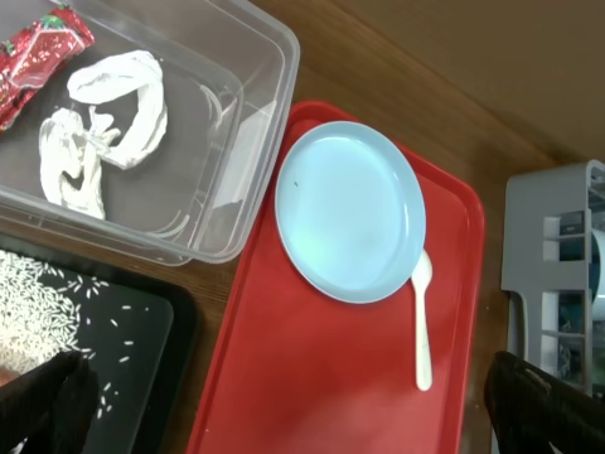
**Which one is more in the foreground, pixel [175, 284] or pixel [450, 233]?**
Pixel [175, 284]

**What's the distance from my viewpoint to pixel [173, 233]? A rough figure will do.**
About 34 cm

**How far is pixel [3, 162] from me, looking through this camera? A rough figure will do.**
About 28 cm

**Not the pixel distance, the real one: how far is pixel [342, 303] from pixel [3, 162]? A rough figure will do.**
About 31 cm

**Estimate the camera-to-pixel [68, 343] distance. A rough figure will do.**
About 29 cm

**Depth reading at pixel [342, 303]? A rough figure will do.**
About 41 cm

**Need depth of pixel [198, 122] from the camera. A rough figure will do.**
About 36 cm

